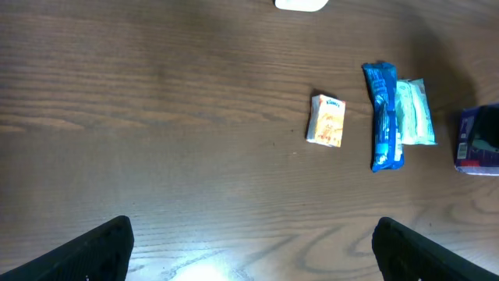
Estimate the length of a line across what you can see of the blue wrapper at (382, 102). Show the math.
True span ≈ 18.8 cm
Edge pixels: (379, 63), (388, 168)
Span in pixels = √((388 − 379)² + (168 − 63)²) = 105 px
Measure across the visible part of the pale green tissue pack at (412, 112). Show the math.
True span ≈ 12.0 cm
Edge pixels: (406, 80), (419, 144)
Span in pixels = √((419 − 406)² + (144 − 80)²) = 65 px
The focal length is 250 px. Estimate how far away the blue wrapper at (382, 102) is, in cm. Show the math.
Depth = focal length × true span ÷ span in pixels = 250 × 18.8 ÷ 105 = 44.8 cm
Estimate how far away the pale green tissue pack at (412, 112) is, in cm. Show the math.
Depth = focal length × true span ÷ span in pixels = 250 × 12.0 ÷ 65 = 46.2 cm
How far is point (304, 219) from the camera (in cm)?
40.0
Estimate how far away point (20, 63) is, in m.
0.29
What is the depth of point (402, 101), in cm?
45.1
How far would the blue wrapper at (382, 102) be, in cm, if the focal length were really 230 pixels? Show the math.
Depth = focal length × true span ÷ span in pixels = 230 × 18.8 ÷ 105 = 41.2 cm
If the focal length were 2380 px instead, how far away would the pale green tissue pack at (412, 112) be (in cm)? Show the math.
Depth = focal length × true span ÷ span in pixels = 2380 × 12.0 ÷ 65 = 439.4 cm
